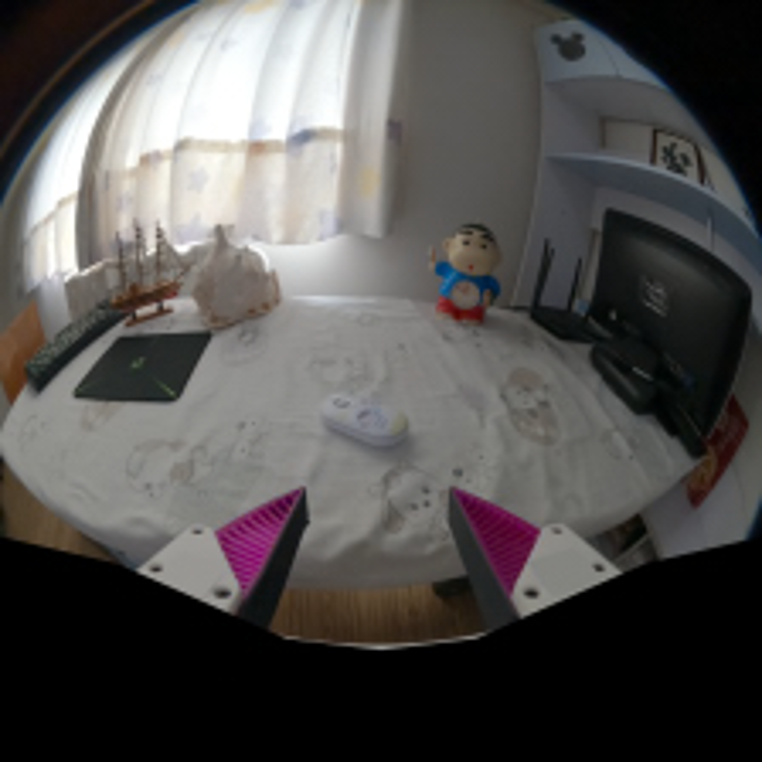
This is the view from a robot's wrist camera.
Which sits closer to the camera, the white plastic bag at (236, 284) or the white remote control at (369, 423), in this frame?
white remote control
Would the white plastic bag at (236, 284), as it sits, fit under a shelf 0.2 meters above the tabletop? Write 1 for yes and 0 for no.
1
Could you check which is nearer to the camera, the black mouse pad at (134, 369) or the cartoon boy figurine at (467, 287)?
black mouse pad
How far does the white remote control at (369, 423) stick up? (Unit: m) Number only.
0.025
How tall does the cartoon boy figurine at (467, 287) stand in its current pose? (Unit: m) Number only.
0.197
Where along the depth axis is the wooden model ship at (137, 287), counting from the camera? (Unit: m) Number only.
0.454
